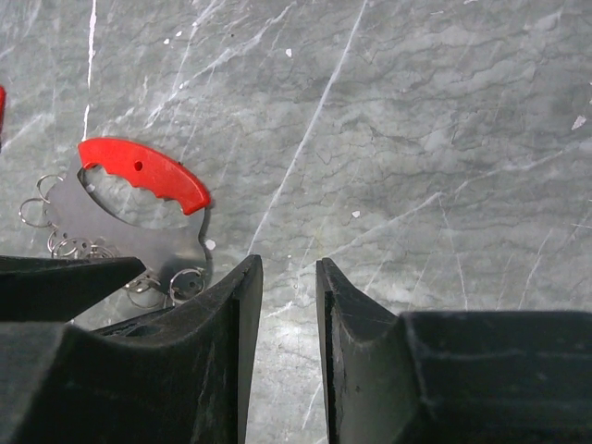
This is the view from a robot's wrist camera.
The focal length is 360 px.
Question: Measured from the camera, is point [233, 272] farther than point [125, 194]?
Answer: Nope.

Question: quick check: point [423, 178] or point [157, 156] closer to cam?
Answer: Point [423, 178].

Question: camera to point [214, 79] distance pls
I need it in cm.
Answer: Around 24 centimetres.

